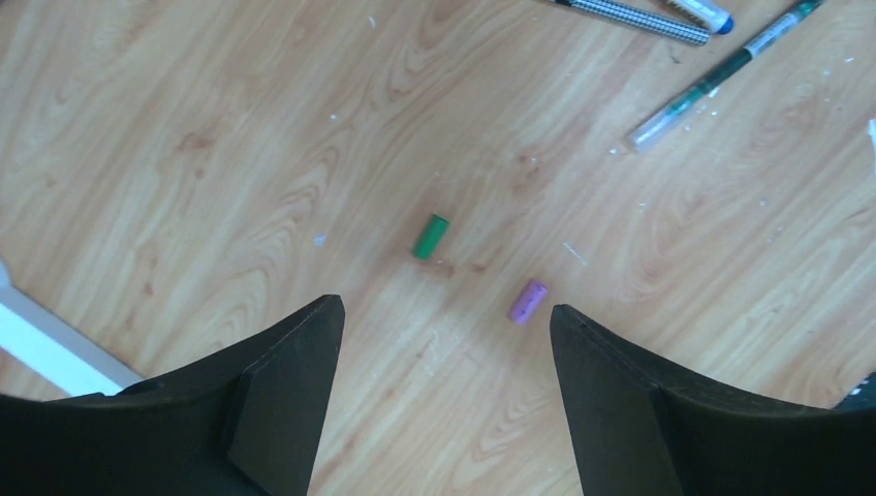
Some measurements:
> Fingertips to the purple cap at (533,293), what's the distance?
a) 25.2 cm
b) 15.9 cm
b
